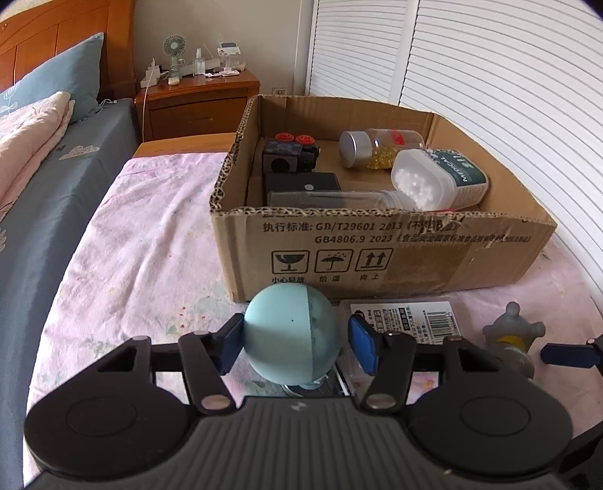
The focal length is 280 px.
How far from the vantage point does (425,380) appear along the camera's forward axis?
0.150 meters

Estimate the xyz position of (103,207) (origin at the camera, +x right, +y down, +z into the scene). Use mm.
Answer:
(-208, -48, 245)

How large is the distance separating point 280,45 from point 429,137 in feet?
3.980

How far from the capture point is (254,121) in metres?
0.285

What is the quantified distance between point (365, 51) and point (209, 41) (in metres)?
0.745

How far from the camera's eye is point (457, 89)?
0.482m

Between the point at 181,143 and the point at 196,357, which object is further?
the point at 181,143

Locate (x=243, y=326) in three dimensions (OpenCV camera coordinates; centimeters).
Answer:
(-2.8, 3.6, 13.4)

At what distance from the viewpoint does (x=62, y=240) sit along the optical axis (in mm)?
356

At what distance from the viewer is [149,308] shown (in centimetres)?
17.4

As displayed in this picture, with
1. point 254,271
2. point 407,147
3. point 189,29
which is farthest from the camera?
point 189,29

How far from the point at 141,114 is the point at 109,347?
0.984 m

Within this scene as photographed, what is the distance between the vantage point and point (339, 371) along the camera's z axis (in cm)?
15.0

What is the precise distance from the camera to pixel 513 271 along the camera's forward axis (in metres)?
0.186

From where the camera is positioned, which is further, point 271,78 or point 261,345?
point 271,78

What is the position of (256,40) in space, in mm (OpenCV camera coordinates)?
(-210, -1037, 1076)

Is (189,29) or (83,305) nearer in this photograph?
(83,305)

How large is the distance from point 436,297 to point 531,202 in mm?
127

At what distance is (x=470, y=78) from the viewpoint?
1.431 feet

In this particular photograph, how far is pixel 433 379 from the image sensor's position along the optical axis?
151mm

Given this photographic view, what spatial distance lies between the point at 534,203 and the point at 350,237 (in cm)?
18.3

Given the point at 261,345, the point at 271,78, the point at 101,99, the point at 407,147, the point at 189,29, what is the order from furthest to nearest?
the point at 271,78, the point at 189,29, the point at 101,99, the point at 407,147, the point at 261,345

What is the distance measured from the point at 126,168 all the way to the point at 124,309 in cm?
22.1
